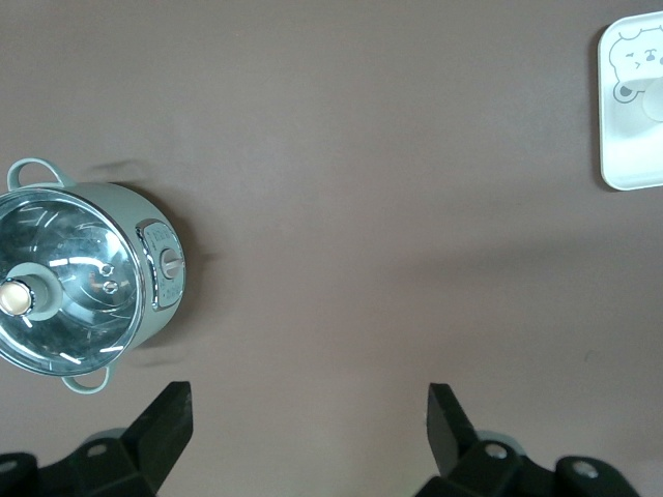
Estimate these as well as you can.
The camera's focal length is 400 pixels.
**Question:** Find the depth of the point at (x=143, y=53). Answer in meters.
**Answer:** About 0.566m

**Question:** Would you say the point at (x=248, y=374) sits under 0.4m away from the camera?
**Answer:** No

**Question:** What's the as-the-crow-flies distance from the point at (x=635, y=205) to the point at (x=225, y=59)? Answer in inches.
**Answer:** About 24.1in

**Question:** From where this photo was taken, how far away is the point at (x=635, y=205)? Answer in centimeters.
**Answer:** About 56.1cm

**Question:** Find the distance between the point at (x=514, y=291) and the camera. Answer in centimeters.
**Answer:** About 59.3cm

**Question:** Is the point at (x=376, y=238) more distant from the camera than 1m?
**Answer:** No

